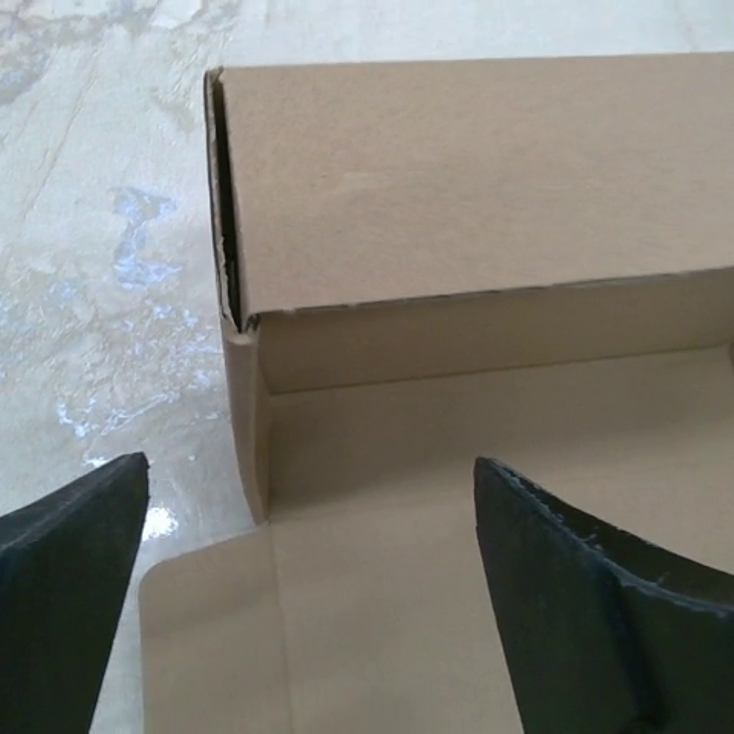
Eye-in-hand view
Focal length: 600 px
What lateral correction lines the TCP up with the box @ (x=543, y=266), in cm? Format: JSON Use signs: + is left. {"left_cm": -4.4}
